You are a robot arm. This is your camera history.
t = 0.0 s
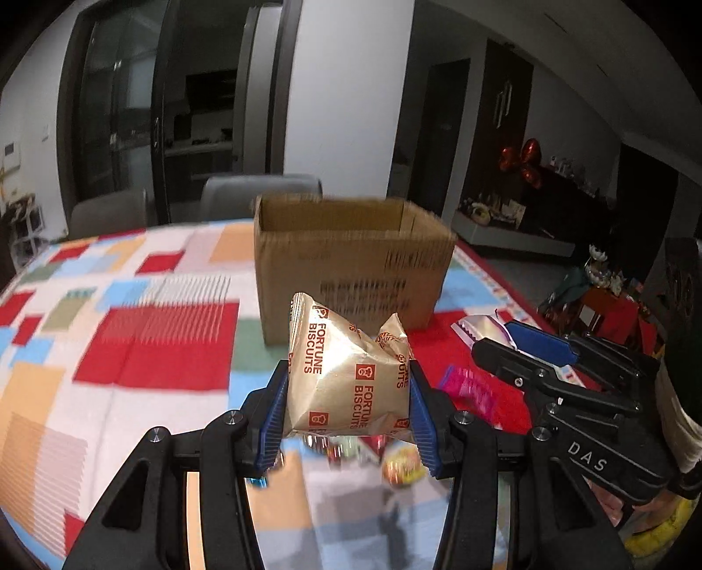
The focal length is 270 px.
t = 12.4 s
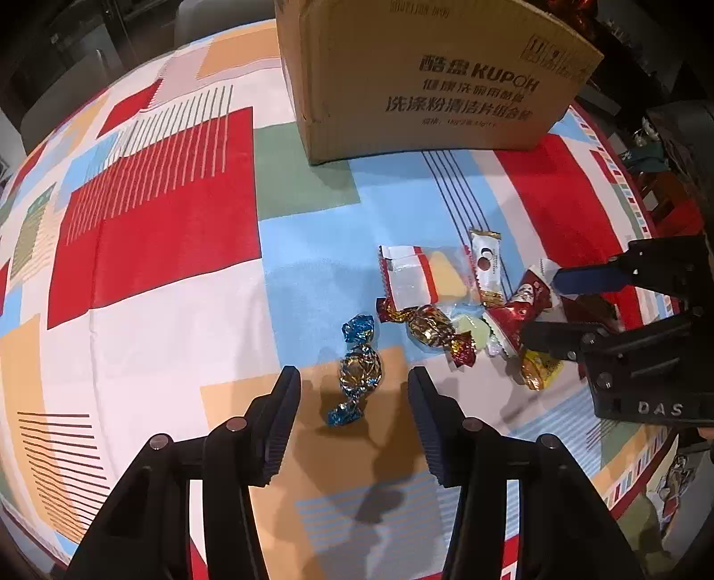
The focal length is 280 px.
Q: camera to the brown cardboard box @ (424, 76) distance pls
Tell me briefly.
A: The depth is 11.8 centimeters.
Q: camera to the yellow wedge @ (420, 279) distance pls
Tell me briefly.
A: It's about 15.6 centimeters away.
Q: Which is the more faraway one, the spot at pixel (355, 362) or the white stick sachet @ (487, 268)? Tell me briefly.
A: The white stick sachet @ (487, 268) is further.
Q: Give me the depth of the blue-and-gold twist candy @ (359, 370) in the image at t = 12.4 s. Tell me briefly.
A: 14.0 centimeters from the camera.
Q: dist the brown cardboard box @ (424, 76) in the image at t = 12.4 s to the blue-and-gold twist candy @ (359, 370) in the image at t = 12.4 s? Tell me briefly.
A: ~17.7 centimeters
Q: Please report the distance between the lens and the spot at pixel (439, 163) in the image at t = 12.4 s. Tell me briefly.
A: It's 19.7 centimeters away.
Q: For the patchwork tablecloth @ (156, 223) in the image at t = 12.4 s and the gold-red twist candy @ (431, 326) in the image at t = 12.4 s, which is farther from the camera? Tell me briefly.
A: The farther one is the patchwork tablecloth.
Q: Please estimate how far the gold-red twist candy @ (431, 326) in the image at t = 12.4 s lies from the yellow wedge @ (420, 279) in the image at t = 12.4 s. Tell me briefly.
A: 2.8 centimeters or so.
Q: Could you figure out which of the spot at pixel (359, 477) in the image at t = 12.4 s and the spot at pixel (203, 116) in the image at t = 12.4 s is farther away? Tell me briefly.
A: The spot at pixel (203, 116) in the image at t = 12.4 s, it's more distant.
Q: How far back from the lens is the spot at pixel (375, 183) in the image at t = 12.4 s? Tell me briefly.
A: Estimated at 18.7 centimeters.
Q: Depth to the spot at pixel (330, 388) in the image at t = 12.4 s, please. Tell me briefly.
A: Estimated at 15.2 centimeters.
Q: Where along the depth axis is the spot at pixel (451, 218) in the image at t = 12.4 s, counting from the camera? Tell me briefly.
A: Depth: 18.4 centimeters.
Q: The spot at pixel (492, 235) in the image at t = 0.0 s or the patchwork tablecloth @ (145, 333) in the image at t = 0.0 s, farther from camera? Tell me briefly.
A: The spot at pixel (492, 235) in the image at t = 0.0 s is further away.
